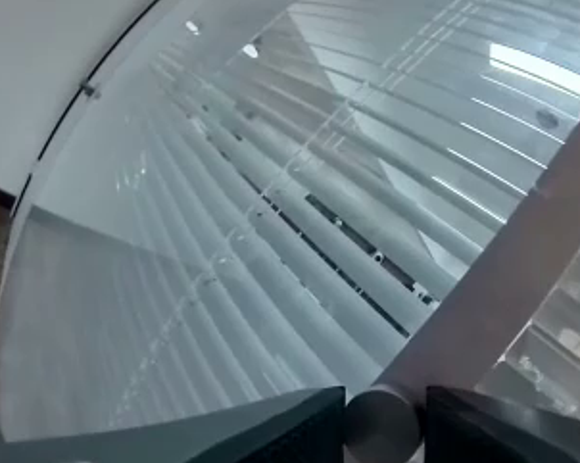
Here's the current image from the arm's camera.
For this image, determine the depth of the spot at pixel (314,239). ~18.6 centimetres
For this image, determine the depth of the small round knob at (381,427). ~8.9 centimetres
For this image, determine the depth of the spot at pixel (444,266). ~12.9 centimetres
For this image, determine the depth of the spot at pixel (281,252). ~19.8 centimetres
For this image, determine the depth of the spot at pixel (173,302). ~24.8 centimetres
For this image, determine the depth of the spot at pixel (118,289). ~31.7 centimetres
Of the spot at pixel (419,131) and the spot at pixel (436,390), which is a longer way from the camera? the spot at pixel (419,131)
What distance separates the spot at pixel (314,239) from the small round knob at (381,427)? ~11.8 centimetres
